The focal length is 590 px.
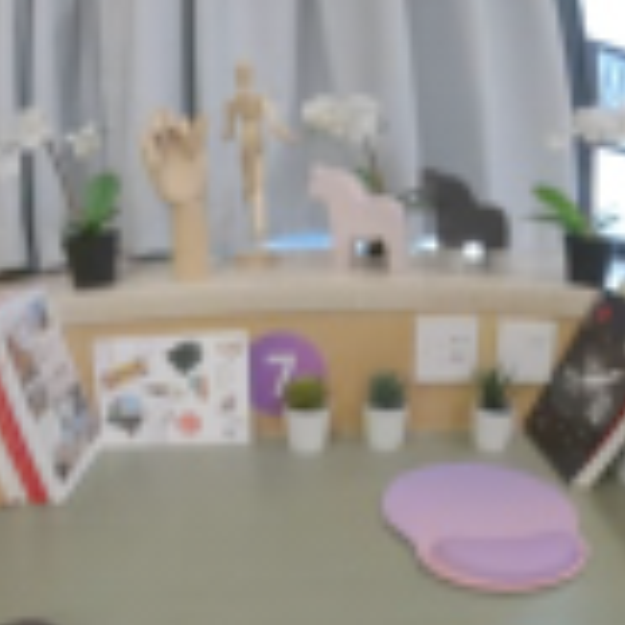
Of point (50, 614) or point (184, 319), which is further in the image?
point (184, 319)

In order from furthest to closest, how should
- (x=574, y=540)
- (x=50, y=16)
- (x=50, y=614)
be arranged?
(x=50, y=16) → (x=574, y=540) → (x=50, y=614)

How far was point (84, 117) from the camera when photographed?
109.4 cm

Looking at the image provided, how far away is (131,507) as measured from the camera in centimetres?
62.0

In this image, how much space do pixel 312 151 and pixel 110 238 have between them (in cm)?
46.2

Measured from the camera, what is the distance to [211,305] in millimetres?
764

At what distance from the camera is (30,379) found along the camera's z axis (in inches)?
24.68

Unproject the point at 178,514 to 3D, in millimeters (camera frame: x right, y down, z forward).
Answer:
(-147, 218, 606)

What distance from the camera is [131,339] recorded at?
2.513 feet

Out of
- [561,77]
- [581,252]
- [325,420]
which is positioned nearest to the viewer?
[325,420]

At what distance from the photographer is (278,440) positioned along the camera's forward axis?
2.597ft

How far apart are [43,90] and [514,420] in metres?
0.983

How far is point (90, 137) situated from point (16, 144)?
0.109 metres

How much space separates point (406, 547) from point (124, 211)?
2.544ft

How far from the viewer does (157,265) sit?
3.143 feet

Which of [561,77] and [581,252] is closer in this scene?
[581,252]

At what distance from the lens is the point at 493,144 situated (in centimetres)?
108.9

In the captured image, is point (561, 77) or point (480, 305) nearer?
point (480, 305)

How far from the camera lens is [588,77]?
1.200m

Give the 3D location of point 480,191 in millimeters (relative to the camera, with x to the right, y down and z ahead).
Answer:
(331, -253, 1121)

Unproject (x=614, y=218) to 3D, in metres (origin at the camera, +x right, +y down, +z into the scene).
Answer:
(0.530, -0.197, 0.930)

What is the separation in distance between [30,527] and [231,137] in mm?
648

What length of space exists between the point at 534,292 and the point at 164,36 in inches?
30.48
